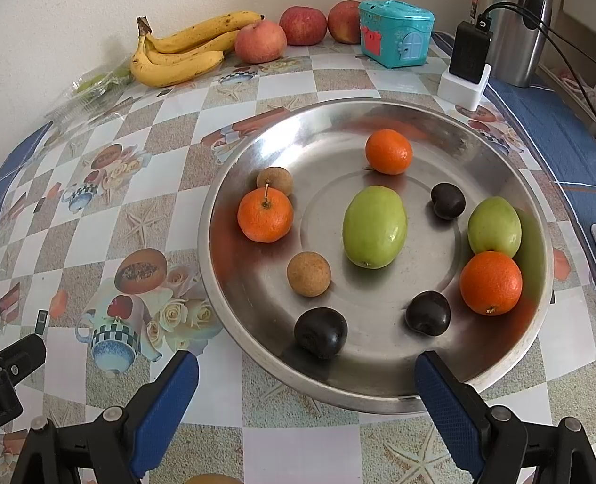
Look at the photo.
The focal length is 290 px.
From the viewpoint of this photo, pixel (534, 143) is 229 mm away.
The actual distance between pixel (366, 437) and pixel (276, 196) is close to 152 mm.
Comparing pixel (474, 195) and pixel (377, 204), the smaller distance from the camera belongs to pixel (377, 204).
distance from pixel (474, 195) to pixel (377, 204) is roughly 101 mm
